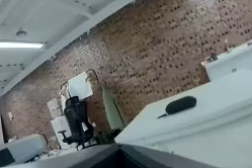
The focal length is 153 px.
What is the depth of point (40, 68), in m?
4.18
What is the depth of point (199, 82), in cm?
243.7
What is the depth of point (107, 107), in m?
2.68
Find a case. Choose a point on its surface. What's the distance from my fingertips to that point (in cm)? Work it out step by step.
Where the fingertips would meet: pixel (108, 143), depth: about 10.7 cm
Case: pixel (178, 105), depth: about 72.9 cm
Ahead = object depth - fingertip depth = 72.9 - 10.7 = 62.2 cm
Right of the fingertips: about 31.1 cm
Down from the fingertips: about 11.9 cm
Straight-line distance = sqrt(ahead^2 + right^2 + down^2) = sqrt(62.2^2 + 31.1^2 + 11.9^2) = 70.6 cm
